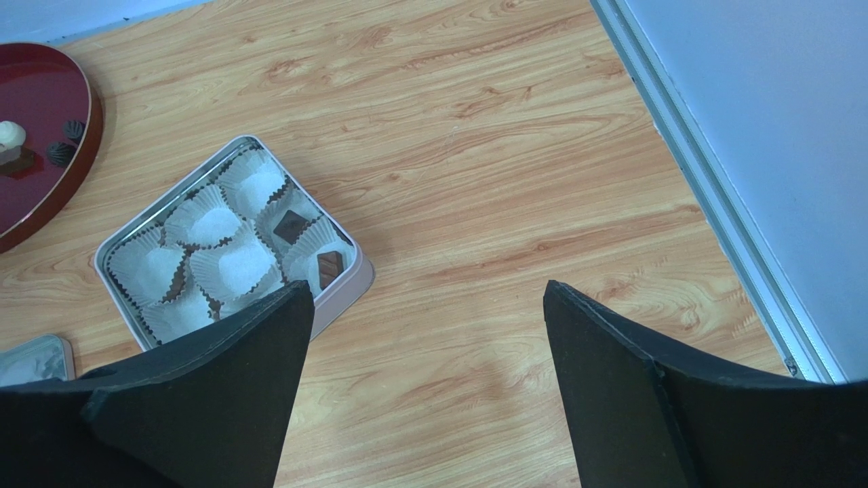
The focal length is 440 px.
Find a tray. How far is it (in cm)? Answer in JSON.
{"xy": [236, 234], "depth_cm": 40.1}
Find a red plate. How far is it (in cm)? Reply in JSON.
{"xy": [49, 97], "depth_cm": 53.6}
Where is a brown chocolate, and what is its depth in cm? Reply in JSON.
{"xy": [329, 259], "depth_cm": 40.0}
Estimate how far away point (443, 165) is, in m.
0.44
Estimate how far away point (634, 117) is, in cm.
43.1
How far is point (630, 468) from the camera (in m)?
0.09
